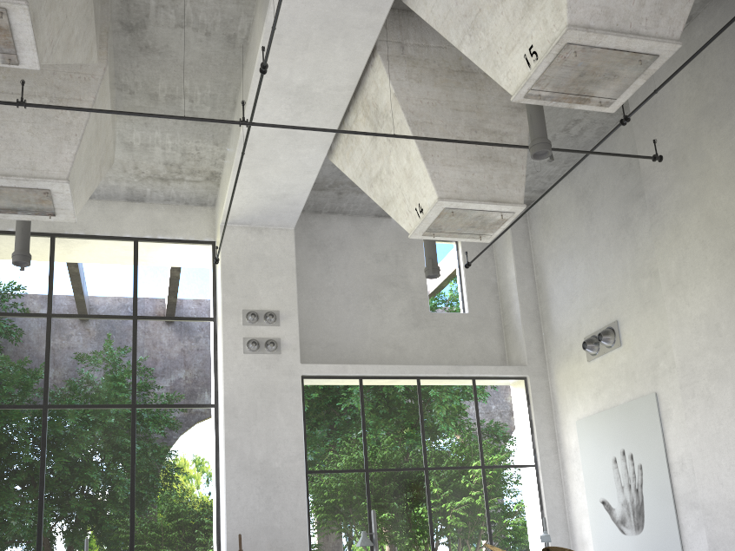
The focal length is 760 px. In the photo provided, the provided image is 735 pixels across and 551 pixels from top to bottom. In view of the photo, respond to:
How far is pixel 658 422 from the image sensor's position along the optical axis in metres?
11.8

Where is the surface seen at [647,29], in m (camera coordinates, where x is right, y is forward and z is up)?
(2.53, 7.26, 2.20)

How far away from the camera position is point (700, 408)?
34.0 feet

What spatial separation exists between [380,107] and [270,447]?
611 centimetres

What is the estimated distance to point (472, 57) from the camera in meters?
8.47

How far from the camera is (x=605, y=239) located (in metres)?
13.6

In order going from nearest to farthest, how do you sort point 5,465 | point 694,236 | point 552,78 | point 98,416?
1. point 552,78
2. point 694,236
3. point 5,465
4. point 98,416

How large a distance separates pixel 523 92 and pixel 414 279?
838 centimetres

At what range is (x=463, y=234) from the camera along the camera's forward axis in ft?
34.7

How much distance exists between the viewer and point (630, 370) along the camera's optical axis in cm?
1265

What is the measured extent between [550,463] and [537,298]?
3374 mm

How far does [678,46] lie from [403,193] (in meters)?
4.04

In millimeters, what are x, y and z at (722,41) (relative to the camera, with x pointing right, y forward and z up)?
(4677, 10600, 3063)

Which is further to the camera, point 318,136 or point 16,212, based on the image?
point 318,136

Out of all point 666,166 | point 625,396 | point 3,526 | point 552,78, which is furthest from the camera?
point 3,526

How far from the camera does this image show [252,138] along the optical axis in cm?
1176

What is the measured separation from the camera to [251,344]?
44.4ft

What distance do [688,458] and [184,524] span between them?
18514mm

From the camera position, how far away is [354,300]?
15427 millimetres

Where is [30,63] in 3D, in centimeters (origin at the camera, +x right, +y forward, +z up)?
(-282, 655, 176)

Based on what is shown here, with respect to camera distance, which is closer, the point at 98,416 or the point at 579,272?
the point at 579,272

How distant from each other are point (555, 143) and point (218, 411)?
7.96 m

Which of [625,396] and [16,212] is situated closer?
[16,212]
